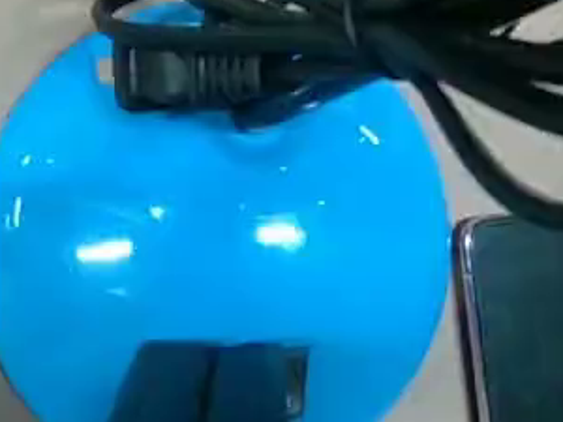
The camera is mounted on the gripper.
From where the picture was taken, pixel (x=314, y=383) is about 0.212 m away.
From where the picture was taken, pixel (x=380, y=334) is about 0.220 m away.
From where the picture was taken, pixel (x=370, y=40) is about 0.112 m away.
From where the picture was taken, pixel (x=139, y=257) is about 0.196 m away.
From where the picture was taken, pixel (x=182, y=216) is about 0.199 m away.
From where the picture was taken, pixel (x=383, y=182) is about 0.222 m away.
